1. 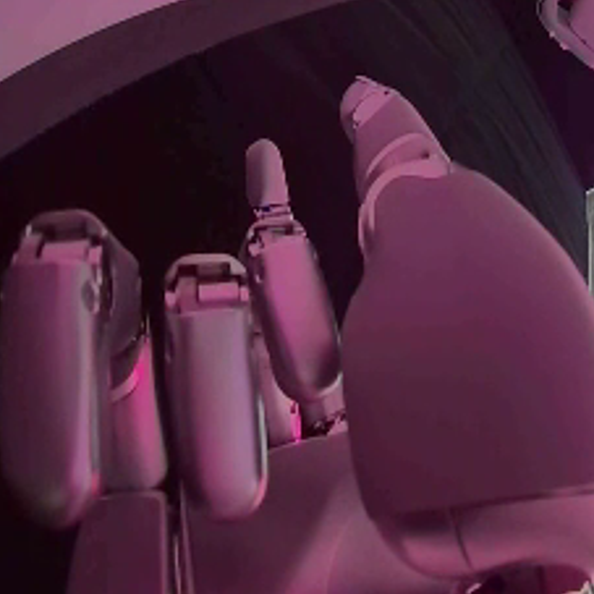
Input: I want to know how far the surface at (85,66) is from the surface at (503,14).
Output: 2.582m
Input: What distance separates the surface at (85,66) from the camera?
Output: 0.206m
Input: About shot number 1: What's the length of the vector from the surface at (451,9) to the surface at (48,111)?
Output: 1.897m
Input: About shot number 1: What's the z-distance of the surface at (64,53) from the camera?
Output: 0.180m
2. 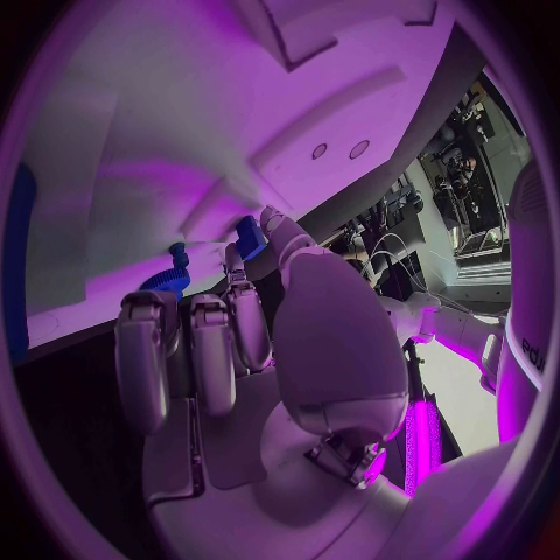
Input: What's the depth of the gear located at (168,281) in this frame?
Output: 0.137m
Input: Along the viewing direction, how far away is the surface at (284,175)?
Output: 0.101m
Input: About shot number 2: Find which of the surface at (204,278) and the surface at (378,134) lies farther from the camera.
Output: the surface at (204,278)
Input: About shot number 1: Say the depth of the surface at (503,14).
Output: 1.757m
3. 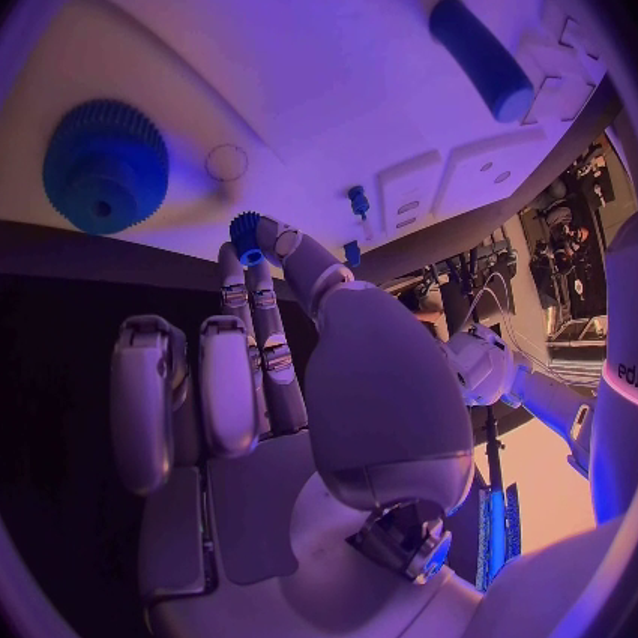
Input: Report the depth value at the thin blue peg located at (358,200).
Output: 0.144m
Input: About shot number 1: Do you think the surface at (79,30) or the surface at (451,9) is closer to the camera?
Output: the surface at (79,30)
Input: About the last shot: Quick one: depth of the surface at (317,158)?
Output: 0.105m
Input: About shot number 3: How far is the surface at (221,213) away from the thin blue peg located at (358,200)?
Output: 0.101m
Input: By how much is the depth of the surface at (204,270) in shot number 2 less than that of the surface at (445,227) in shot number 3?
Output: 0.082m
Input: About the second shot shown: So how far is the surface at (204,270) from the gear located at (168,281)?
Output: 0.072m
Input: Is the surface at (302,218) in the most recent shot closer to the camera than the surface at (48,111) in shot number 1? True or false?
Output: true
